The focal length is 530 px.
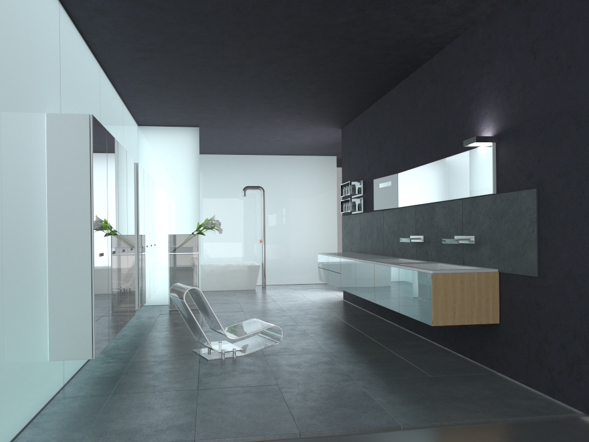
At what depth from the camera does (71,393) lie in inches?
195

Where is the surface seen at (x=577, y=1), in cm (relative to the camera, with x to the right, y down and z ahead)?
(228, -177, 436)

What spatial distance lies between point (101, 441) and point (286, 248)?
11.8 m

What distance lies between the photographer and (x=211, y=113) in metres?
10.2

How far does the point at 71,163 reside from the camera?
15.7ft

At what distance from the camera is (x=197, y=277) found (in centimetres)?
1053

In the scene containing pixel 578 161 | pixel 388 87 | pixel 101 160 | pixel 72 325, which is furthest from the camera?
pixel 388 87

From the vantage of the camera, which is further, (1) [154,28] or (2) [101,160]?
(1) [154,28]

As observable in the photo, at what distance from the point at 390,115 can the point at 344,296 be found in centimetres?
449

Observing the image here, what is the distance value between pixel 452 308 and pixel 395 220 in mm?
3184

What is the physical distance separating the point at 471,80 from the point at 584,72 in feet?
6.21

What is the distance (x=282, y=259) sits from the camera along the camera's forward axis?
15.5 meters

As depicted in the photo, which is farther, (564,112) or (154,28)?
(154,28)

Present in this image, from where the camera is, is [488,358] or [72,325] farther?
[488,358]

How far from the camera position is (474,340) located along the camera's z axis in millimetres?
6002

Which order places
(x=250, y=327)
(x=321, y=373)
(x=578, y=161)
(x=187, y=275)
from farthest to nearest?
(x=187, y=275), (x=250, y=327), (x=321, y=373), (x=578, y=161)

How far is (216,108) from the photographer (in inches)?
387

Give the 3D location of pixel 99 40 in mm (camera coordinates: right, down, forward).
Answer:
(-2311, -2135, 6358)

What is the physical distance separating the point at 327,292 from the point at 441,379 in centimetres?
815

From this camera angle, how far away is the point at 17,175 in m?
4.03

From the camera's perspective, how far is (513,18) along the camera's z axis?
5247 mm

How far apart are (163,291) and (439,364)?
6.88 meters

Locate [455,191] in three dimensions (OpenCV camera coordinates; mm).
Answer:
(1922, -347, 6376)
